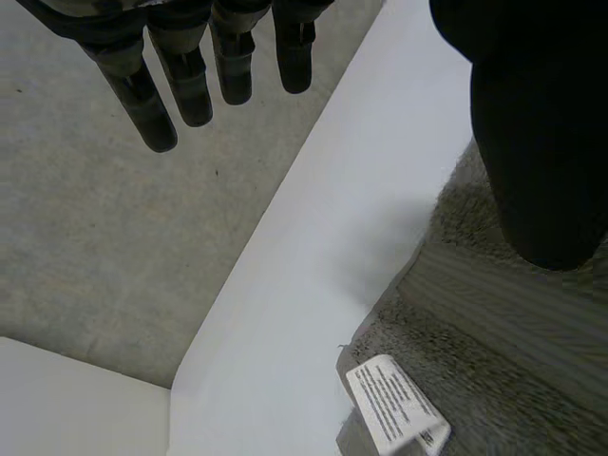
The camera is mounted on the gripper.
Q1. Which sits further from the lens, the spot at pixel 305,343 or the spot at pixel 160,368? Use a full sentence.
A1. Of the pair the spot at pixel 160,368 and the spot at pixel 305,343, the one farther out is the spot at pixel 160,368.

Q2. Using depth, how far is the spot at pixel 448,252 from the white care label seen at 394,408? Use a full sentence.
A2. The spot at pixel 448,252 and the white care label seen at 394,408 sit about 9.1 centimetres from each other.

Q3. Judging from the image, how far is the spot at pixel 160,368 from the spot at pixel 205,344? Use a full sentence.
A3. The segment joining the spot at pixel 160,368 and the spot at pixel 205,344 has a length of 13.7 centimetres.

Q4. I need to know: is the white care label seen at 394,408 nearer the camera than the spot at pixel 459,240 is? (yes/no)
A4. yes

